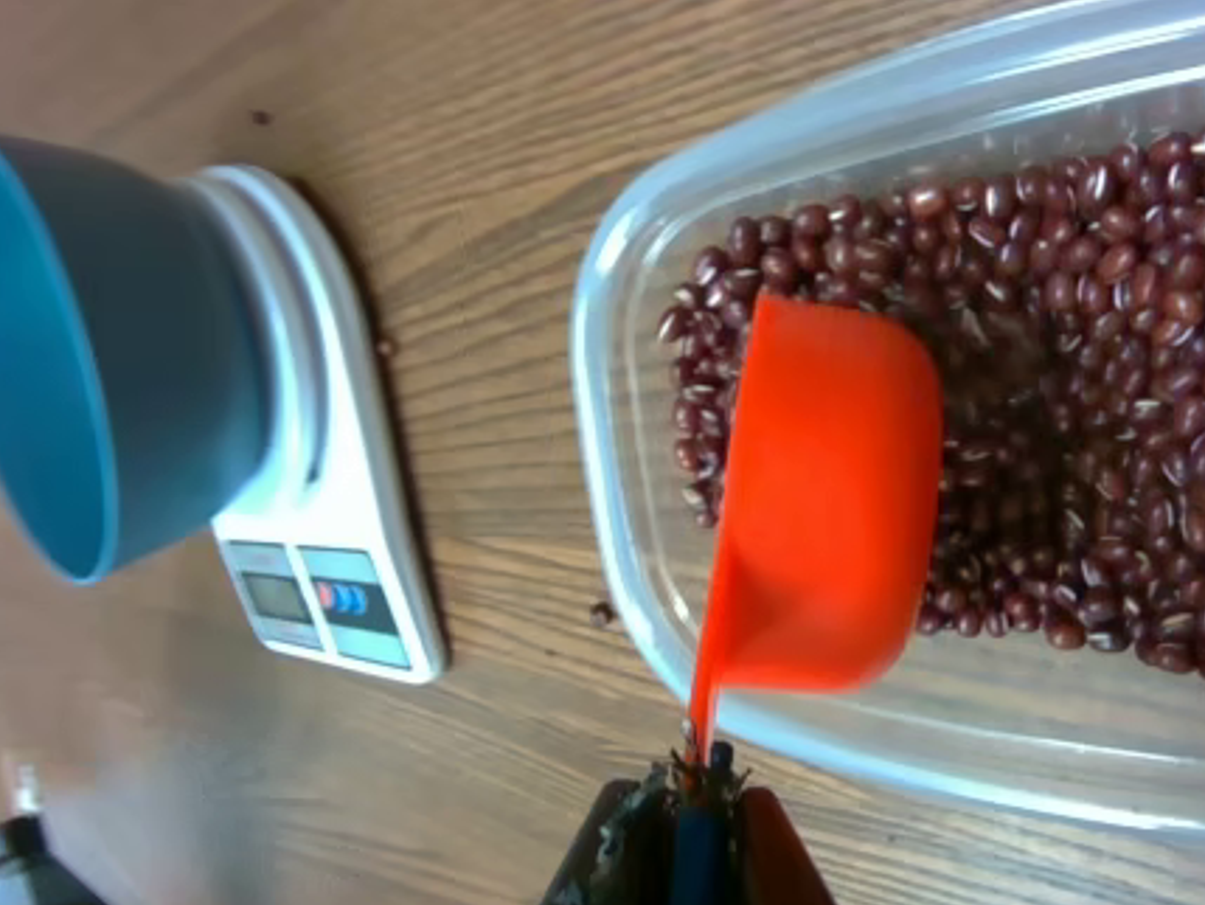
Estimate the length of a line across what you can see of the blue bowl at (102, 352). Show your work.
Physical size ≈ 13.9 cm
Edge pixels: (28, 141), (175, 540)
Apparent size = √((175 - 28)² + (540 - 141)²) = 425 px
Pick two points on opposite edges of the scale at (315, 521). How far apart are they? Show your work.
Physical size ≈ 21.6 cm
Edge pixels: (227, 167), (347, 667)
Apparent size = √((347 - 227)² + (667 - 167)²) = 514 px
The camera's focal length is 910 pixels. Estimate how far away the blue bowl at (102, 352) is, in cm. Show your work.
Distance from the camera = focal length · physical size / apparent size = 910 · 13.9 / 425 = 29.8 cm
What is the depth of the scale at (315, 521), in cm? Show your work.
Distance from the camera = focal length · physical size / apparent size = 910 · 21.6 / 514 = 38.2 cm
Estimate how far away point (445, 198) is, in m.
0.316
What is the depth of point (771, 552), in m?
0.122
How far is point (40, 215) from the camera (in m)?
0.277
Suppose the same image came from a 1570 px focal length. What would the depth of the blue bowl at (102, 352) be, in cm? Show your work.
Distance from the camera = focal length · physical size / apparent size = 1570 · 13.9 / 425 = 51.3 cm
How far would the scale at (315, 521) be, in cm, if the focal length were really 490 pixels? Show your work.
Distance from the camera = focal length · physical size / apparent size = 490 · 21.6 / 514 = 20.6 cm
